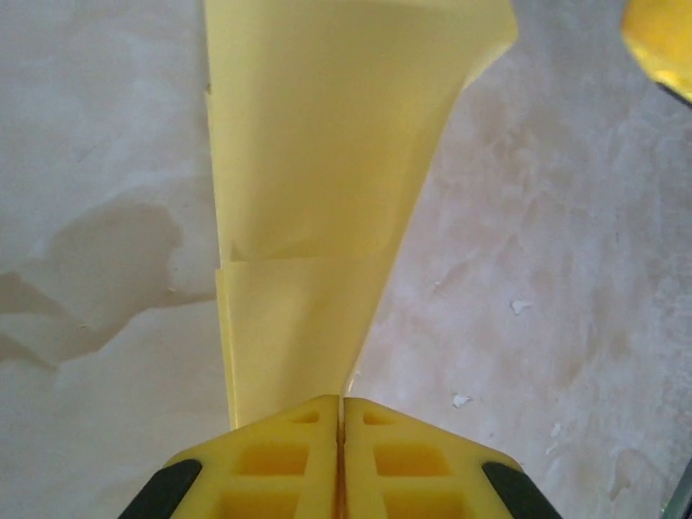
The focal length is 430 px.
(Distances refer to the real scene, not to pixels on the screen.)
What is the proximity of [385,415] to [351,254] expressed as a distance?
5.8 centimetres

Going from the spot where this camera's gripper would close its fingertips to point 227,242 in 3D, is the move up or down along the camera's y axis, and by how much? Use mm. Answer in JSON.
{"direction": "up", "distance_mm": 39}

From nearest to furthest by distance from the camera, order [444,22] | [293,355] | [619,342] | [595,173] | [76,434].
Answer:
1. [76,434]
2. [293,355]
3. [444,22]
4. [595,173]
5. [619,342]

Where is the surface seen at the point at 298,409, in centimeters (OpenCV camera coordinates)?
(-0.8, 2.8, 8.2)

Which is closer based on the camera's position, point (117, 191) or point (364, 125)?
point (117, 191)

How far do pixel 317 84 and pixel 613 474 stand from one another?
28.0 centimetres

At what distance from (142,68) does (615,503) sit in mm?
325

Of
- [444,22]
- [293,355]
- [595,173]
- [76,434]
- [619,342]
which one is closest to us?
[76,434]

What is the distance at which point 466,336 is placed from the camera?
162 mm

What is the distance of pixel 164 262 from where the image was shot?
95mm

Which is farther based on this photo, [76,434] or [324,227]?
[324,227]

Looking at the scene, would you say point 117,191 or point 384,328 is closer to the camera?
point 117,191

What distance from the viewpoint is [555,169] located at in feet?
0.666

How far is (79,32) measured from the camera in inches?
3.32

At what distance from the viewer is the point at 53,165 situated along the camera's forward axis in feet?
0.269

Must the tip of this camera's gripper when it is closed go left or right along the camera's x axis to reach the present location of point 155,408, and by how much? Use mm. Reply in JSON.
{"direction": "left", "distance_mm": 42}

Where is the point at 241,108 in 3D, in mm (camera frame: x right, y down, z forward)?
(-24, -39, 106)

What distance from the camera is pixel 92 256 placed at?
0.283ft

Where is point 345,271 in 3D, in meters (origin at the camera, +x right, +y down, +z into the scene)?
(0.002, 0.003, 0.128)

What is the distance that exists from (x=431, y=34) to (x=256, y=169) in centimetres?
8.8

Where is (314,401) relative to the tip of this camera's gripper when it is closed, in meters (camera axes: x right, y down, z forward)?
(-0.006, -0.006, -0.008)

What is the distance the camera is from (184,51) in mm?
97

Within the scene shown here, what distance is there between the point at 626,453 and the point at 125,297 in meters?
0.307

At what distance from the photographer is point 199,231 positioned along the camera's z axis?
0.100 m

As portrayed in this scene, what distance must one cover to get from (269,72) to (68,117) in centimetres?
4.9

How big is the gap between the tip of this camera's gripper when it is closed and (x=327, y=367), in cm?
3.0

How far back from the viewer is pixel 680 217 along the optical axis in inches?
12.91
